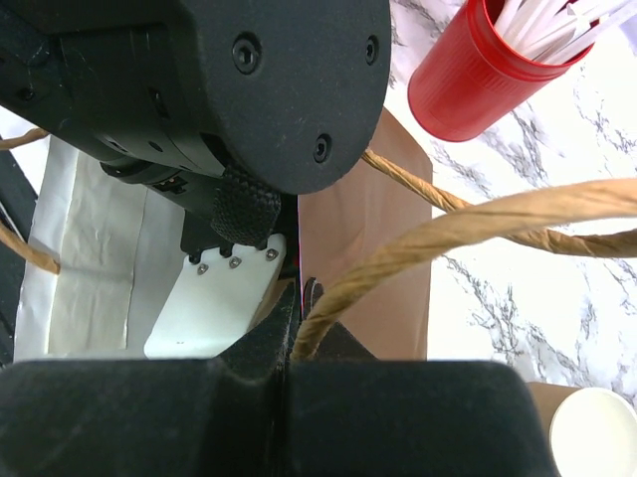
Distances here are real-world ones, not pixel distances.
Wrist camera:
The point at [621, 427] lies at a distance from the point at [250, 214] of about 16.0 inches.
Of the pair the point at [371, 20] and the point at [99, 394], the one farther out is the point at [371, 20].
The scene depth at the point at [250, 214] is 3.9 inches.
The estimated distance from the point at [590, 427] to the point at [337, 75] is 15.4 inches.
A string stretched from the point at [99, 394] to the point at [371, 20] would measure 3.5 inches.
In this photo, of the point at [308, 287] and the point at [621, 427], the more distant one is the point at [621, 427].
